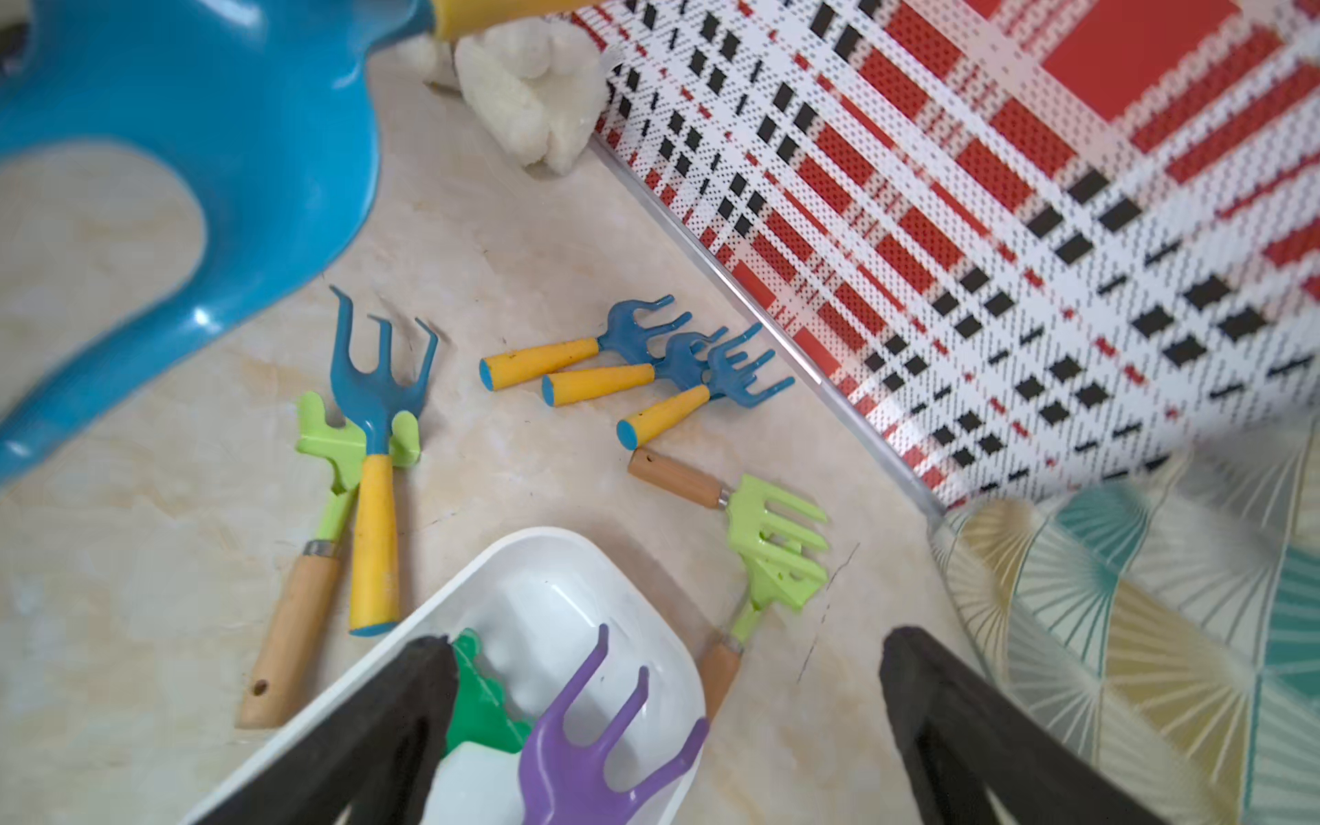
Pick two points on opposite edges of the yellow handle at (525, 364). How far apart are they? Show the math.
Actual span ≈ 10.5 cm
Edge pixels: (480, 376), (598, 347)
Apparent span = √((598 − 480)² + (376 − 347)²) = 122 px
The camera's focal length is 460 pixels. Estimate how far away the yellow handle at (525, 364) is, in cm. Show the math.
Depth = focal length × actual span ÷ apparent span = 460 × 10.5 ÷ 122 = 39.6 cm
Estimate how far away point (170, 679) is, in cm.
24.1
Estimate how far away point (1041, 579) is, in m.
0.380
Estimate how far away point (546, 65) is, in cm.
44.9
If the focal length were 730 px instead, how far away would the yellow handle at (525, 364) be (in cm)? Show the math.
Depth = focal length × actual span ÷ apparent span = 730 × 10.5 ÷ 122 = 62.8 cm
